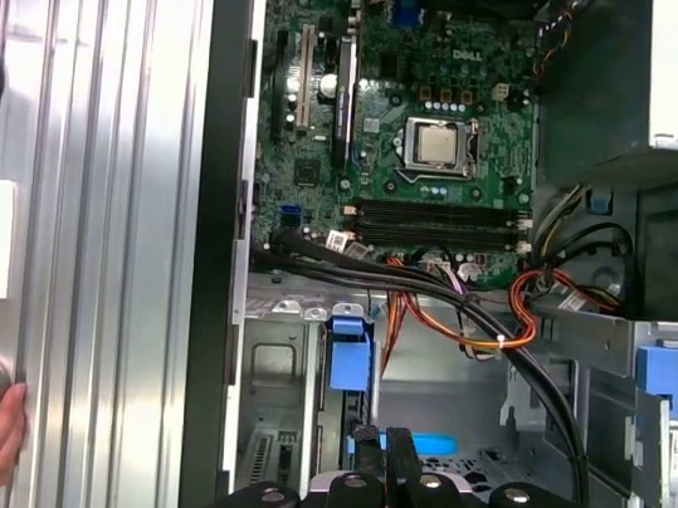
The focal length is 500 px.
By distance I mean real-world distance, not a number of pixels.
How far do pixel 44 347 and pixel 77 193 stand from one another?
132 millimetres

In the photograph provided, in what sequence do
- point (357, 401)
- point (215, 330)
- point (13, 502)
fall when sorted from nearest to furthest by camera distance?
point (215, 330) → point (357, 401) → point (13, 502)

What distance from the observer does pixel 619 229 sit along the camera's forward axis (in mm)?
440

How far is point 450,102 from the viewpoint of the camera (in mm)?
426

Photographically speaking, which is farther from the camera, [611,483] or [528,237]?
[528,237]

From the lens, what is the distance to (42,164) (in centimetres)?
42.1

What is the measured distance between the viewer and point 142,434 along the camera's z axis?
42.3 cm

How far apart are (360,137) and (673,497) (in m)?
0.33

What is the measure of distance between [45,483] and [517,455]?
0.40 meters

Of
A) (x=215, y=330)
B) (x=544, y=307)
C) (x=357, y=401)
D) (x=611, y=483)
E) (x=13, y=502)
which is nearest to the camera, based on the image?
(x=215, y=330)

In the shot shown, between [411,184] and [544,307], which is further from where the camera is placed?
[411,184]

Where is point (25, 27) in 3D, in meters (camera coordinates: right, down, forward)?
(-0.265, -0.192, 0.423)

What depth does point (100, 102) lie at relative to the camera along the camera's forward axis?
1.396 feet

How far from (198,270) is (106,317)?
212 mm

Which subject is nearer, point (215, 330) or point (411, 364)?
point (215, 330)

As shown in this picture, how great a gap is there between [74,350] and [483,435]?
1.181 feet

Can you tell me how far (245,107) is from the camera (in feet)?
0.86

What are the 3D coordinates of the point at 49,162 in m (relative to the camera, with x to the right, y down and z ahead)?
(-0.243, -0.077, 0.422)

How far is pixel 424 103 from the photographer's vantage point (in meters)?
0.42

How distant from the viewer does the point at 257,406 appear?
423mm

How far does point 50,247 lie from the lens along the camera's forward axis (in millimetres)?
420

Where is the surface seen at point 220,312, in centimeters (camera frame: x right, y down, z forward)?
(-6.0, 3.0, 25.6)

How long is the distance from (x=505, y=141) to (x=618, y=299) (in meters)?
0.17
